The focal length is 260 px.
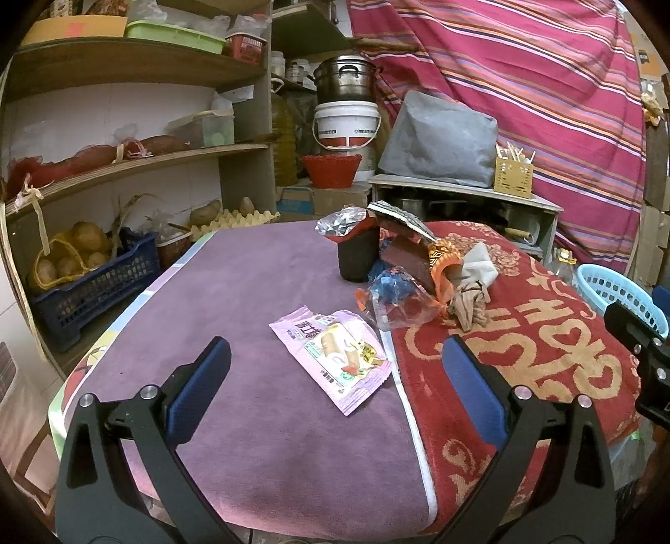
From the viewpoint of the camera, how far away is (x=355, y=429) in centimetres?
15.9

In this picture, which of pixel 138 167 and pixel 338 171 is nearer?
pixel 138 167

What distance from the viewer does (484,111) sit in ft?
2.933

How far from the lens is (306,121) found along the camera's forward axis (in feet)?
3.635

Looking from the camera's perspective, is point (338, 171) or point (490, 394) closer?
point (490, 394)

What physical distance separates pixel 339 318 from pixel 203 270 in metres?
0.279

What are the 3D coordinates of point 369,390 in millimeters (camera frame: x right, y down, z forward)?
(27, 94, 180)

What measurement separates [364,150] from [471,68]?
0.694 metres

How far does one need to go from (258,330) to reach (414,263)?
0.673 ft

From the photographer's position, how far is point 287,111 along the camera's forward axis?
972mm

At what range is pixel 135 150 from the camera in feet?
1.407

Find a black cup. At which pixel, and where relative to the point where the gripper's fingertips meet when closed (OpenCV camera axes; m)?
[358,255], offset (0.031, -0.049, 0.205)

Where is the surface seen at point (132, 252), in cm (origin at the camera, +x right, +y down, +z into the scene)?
(-41.6, -2.9, 41.1)

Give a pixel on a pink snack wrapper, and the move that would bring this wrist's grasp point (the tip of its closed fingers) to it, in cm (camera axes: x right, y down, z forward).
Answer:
(333, 356), offset (-0.1, 3.9, 7.2)

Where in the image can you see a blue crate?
(84, 280)

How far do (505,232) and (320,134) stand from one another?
2.874 feet

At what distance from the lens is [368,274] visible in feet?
1.112

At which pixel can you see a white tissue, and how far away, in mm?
(482, 264), 289 mm

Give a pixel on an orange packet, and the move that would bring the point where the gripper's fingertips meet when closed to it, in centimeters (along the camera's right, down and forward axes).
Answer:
[444, 260], offset (12.8, -4.2, 15.2)

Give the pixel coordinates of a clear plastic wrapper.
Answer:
[398,299]

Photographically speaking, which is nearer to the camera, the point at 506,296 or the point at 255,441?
the point at 255,441

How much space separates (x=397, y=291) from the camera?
0.281 metres

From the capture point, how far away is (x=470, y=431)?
0.467ft
